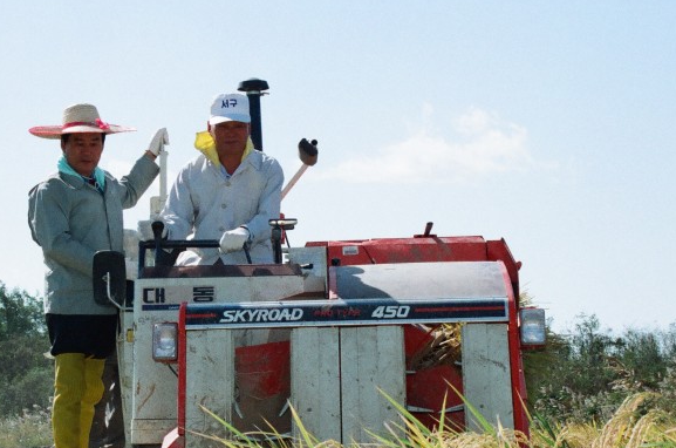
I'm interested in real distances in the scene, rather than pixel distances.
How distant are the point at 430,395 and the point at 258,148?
315 cm

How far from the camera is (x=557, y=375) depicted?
30.8 feet

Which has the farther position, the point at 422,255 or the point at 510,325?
the point at 422,255

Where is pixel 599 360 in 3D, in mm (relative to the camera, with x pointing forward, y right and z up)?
(13081, 3176, -1660)

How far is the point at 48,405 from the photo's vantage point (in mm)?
24738

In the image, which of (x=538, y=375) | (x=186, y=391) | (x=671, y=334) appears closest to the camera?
(x=186, y=391)

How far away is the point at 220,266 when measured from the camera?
5615 millimetres

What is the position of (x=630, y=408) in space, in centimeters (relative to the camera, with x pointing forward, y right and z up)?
(361, 98, -62)

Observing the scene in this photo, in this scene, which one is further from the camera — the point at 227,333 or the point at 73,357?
the point at 73,357

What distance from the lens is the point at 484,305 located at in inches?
200

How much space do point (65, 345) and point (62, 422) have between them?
0.45 m

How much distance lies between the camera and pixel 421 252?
28.3 ft

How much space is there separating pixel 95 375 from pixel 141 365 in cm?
124

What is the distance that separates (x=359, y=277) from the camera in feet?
18.0

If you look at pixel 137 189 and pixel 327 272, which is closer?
pixel 327 272

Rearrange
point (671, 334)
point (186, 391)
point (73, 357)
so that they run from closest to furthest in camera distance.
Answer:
point (186, 391) < point (73, 357) < point (671, 334)

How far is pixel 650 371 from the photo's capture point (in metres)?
13.0

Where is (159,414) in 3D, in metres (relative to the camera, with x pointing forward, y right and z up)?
(5.23, -0.87, -0.93)

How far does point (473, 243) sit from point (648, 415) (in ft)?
15.9

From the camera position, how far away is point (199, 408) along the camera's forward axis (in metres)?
4.89

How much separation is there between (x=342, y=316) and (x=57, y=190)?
2.34 m

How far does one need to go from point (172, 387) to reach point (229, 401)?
0.48 metres

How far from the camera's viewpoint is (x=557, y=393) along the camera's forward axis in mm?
12086
